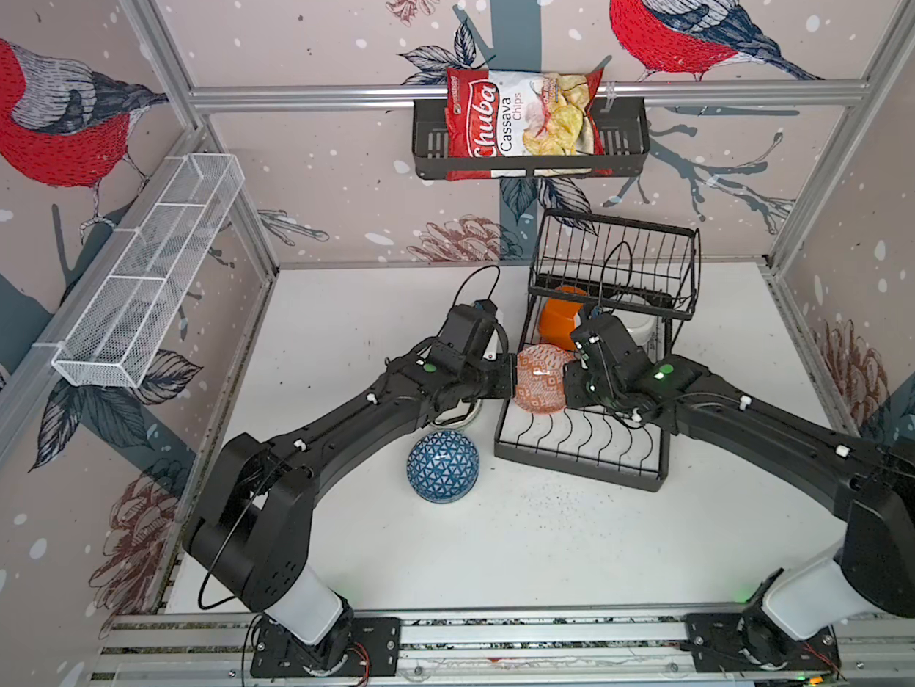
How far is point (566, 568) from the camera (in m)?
0.823
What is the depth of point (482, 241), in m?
1.237
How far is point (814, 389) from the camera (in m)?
1.036
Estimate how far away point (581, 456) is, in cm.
91.0
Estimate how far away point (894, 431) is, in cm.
91.8
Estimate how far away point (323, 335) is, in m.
1.127
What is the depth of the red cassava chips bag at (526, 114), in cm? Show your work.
Actual size: about 14.3 cm
Opposite edges: (526, 68), (526, 159)
Size in pixels = 159 - 68 = 91 px
Focal length: about 530 px
Depth = focal length * actual size / size in pixels = 530 * 14.3 / 91 = 83.3 cm
